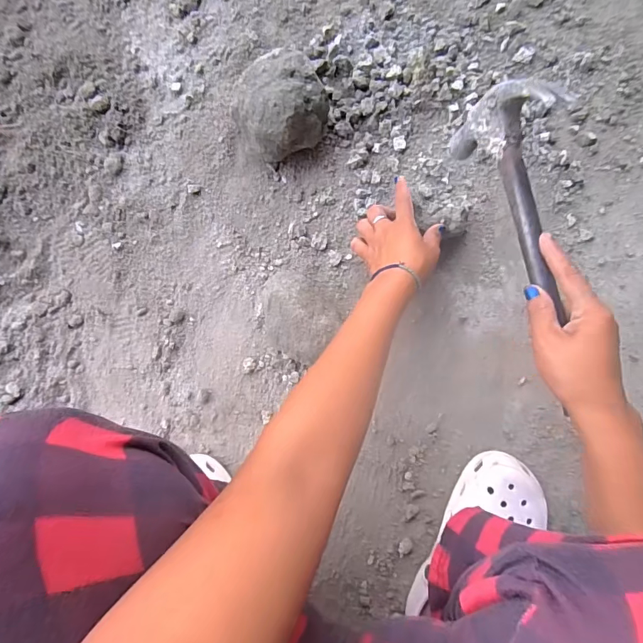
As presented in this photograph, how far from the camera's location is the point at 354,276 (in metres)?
0.52

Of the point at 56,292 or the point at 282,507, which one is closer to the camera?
the point at 282,507

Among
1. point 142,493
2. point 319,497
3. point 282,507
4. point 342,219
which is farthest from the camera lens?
point 342,219

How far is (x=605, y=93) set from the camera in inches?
19.84

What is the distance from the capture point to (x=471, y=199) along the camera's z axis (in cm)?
51.4

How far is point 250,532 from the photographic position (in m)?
0.21

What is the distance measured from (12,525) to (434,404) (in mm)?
434

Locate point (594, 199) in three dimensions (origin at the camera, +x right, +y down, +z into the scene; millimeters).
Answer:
(337, -150, 505)

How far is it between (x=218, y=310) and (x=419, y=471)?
1.075 ft

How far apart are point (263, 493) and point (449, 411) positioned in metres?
0.33

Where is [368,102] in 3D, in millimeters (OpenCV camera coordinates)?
(60, -280, 522)

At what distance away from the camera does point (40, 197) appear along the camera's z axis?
572 mm

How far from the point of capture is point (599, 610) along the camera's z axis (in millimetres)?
155

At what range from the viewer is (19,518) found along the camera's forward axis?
171 millimetres

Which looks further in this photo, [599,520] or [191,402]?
[191,402]

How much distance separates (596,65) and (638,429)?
1.496ft

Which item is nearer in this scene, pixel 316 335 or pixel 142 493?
pixel 142 493

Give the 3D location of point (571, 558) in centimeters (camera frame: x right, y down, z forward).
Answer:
(11.3, 10.7, 18.5)

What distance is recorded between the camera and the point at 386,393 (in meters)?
0.51

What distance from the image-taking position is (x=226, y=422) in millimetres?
531

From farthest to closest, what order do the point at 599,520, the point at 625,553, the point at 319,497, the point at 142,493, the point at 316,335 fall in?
1. the point at 316,335
2. the point at 599,520
3. the point at 319,497
4. the point at 142,493
5. the point at 625,553

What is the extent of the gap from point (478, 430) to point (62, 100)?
713mm

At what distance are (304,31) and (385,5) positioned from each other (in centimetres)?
11.0
